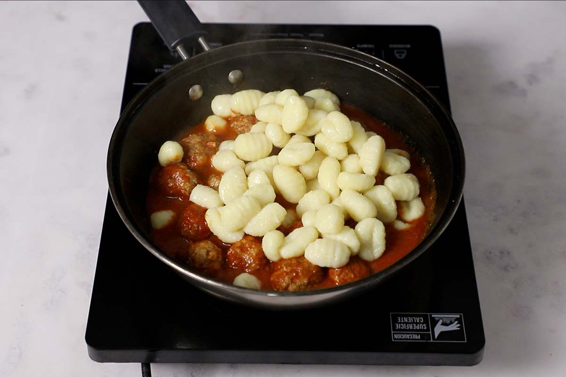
Along the camera's viewing axis, the black induction cooktop located at <286, 336> is 69 cm out.
The camera is separated from the warning label located at <428, 327> by 70 cm.
The camera is separated from the browned meatball located at <295, 274> by 70 cm.
As far as I can tell, pixel <346, 87> is 83 cm from the camera.
Comparing pixel <43, 118> and pixel <334, 250>, the more distant object is pixel <43, 118>.
